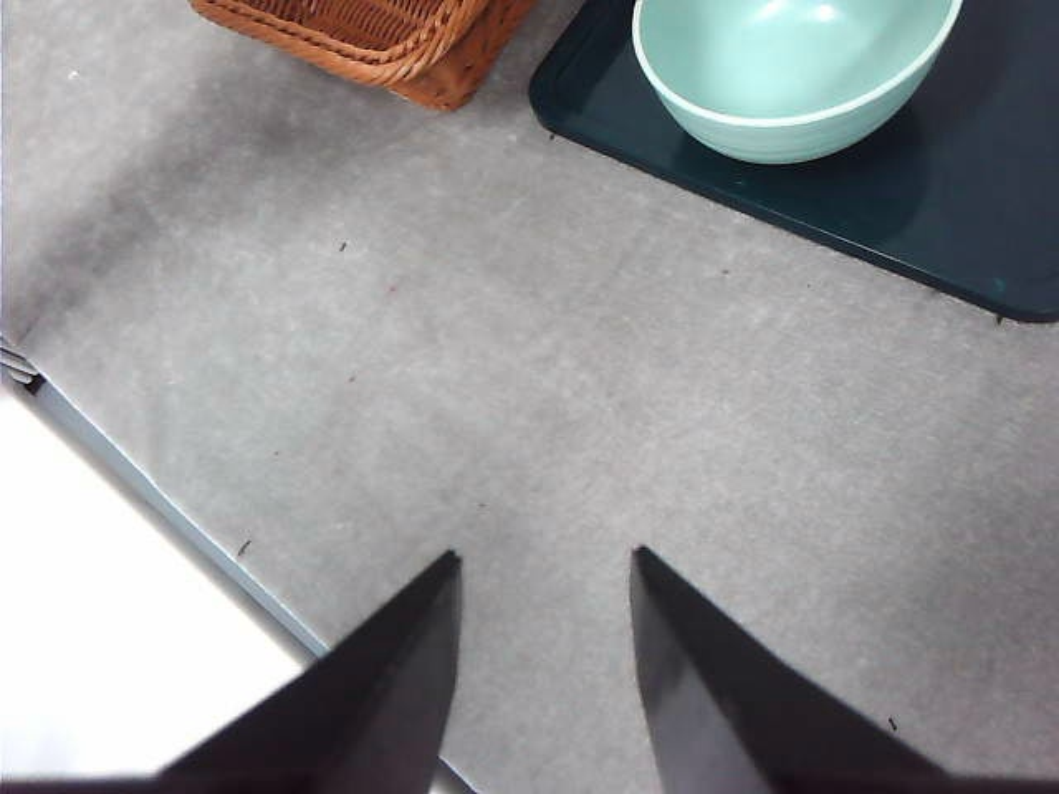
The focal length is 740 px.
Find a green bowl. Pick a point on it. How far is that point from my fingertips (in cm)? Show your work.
Where the fingertips would meet: pixel (548, 573), depth ≈ 12.3 cm
Green bowl: pixel (786, 75), depth ≈ 33.9 cm
Forward = object depth − fingertip depth = 33.9 − 12.3 = 21.6 cm
Right of the fingertips ≈ 10.9 cm
Down from the fingertips ≈ -17.4 cm
Distance = √(forward² + right² + down²) = √(21.6² + 10.9² + (-17.4)²) = 29.8 cm
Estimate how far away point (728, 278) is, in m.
0.317
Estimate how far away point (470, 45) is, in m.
0.361
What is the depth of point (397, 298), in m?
0.367
